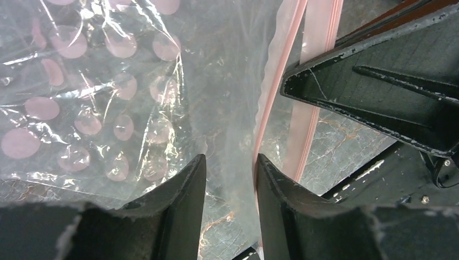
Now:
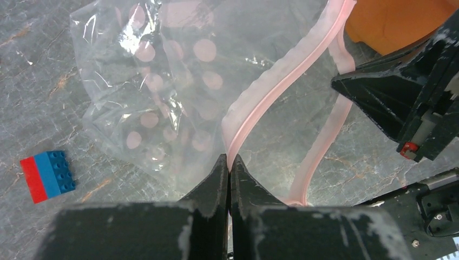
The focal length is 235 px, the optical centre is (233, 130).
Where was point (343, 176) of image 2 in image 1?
[332, 141]
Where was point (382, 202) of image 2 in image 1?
[382, 162]
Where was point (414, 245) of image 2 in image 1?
[424, 202]
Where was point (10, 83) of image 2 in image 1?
out of view
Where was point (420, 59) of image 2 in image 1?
moved
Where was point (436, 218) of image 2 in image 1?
[444, 165]
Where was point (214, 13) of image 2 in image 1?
out of view
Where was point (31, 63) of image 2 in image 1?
out of view
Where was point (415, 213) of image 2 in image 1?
[419, 164]
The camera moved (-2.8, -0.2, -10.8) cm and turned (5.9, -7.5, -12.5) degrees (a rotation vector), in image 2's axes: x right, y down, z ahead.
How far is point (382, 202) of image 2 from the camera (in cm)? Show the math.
Match in image 1: (382, 162)
Lens distortion: small
With the camera's turn undone = (382, 162) rotated by (-5.9, 7.5, 12.5) degrees = (419, 231)
Shift in x = 419 - 382 = 37 px
Pixels from centre = 419 - 233 = 186 px
Depth = (focal length * move right - pixels from centre * move ahead) / shift = (235 * (-2.8) - 186 * (-10.8)) / 37 = (-658 - (-2008.8)) / 37 = 1350.8 / 37 = 36.5 cm
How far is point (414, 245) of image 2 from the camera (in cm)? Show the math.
Match in image 1: (424, 202)
Lens distortion: small
With the camera's turn undone = (424, 202) rotated by (-5.9, 7.5, 12.5) degrees = (466, 292)
Shift in x = 466 - 414 = 52 px
Pixels from centre = 466 - 233 = 233 px
Depth = (focal length * move right - pixels from centre * move ahead) / shift = (235 * (-2.8) - 233 * (-10.8)) / 52 = (-658 - (-2516.4)) / 52 = 1858.4 / 52 = 35.7 cm
